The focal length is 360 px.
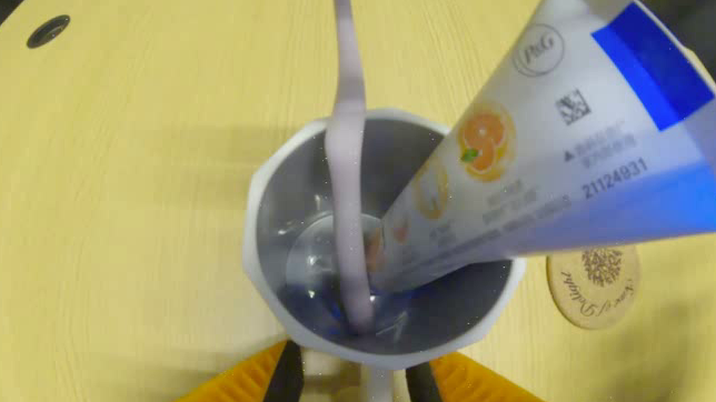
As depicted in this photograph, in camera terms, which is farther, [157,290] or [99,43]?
[99,43]

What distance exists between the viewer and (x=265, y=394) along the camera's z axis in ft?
0.318

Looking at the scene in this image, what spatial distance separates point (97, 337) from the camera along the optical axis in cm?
15.5

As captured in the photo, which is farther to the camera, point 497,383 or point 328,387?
point 328,387

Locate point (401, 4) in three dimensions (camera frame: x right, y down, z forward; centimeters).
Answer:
(4.2, -20.5, 28.2)

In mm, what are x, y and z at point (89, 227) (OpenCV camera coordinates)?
(-170, 20, 180)

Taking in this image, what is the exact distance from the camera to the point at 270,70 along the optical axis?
238mm

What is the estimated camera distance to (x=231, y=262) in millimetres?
188

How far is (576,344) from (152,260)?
0.937 ft

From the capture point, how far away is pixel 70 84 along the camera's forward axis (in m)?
0.212

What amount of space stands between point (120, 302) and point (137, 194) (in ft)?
0.252

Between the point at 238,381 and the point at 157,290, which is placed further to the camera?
the point at 157,290

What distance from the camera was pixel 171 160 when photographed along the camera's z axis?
0.668 feet

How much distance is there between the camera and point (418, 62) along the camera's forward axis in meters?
0.258

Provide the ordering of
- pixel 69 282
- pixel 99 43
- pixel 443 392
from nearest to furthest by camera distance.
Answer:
pixel 443 392, pixel 69 282, pixel 99 43

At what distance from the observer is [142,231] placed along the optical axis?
18.5 cm

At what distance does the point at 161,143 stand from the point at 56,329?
0.160m

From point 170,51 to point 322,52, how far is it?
126mm

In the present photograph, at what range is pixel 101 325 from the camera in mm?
159

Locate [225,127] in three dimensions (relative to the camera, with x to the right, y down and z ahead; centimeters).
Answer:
(-8.7, -5.5, 21.7)

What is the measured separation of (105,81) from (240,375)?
0.871 feet

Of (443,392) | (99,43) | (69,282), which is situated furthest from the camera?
(99,43)

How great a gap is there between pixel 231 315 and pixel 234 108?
0.151 metres
